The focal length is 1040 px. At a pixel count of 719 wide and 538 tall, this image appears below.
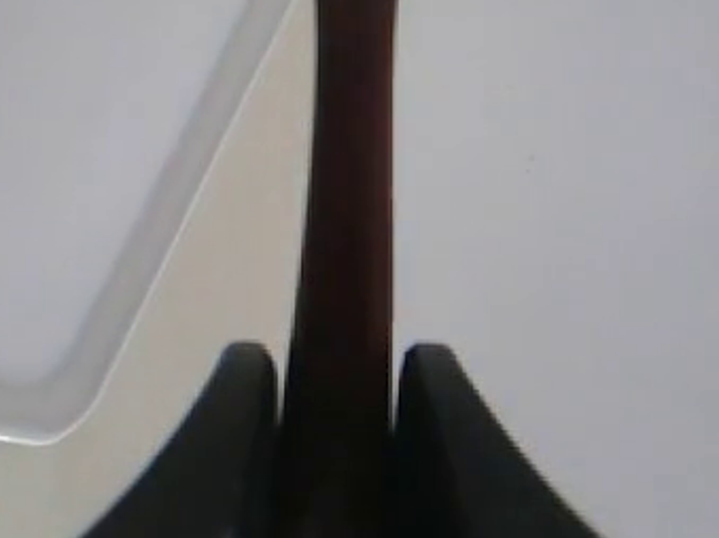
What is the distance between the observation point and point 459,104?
1.857ft

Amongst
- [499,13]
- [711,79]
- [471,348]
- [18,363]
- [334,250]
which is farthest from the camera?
[471,348]

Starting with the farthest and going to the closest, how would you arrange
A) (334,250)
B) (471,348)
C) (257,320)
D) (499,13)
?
1. (471,348)
2. (257,320)
3. (499,13)
4. (334,250)

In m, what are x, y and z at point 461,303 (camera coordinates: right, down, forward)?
(0.063, 0.021, 0.659)

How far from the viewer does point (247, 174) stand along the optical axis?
0.543 metres

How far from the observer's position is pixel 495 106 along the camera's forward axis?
21.81 inches

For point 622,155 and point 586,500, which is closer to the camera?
point 622,155

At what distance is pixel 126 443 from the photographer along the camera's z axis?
0.532m

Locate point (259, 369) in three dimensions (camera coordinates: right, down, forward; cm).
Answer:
(-1.0, 1.0, 10.9)

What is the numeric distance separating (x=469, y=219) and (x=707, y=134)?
0.516 feet

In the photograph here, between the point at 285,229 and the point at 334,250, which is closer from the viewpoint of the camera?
the point at 334,250

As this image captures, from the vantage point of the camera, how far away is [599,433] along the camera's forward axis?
0.662 meters

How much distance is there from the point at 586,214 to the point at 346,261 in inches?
18.76

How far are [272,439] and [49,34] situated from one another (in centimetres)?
30.7

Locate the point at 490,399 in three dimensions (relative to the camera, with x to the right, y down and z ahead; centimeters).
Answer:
(8.6, 8.4, 69.9)

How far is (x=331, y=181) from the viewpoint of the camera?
4.16 inches

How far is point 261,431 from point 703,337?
51.5 centimetres

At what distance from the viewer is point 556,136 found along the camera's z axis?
1.786 feet

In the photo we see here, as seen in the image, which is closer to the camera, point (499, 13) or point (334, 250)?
point (334, 250)

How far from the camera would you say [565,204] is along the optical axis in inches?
22.38

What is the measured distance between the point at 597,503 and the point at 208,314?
301 millimetres

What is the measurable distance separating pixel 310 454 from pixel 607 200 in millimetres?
471

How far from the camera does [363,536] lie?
0.344ft
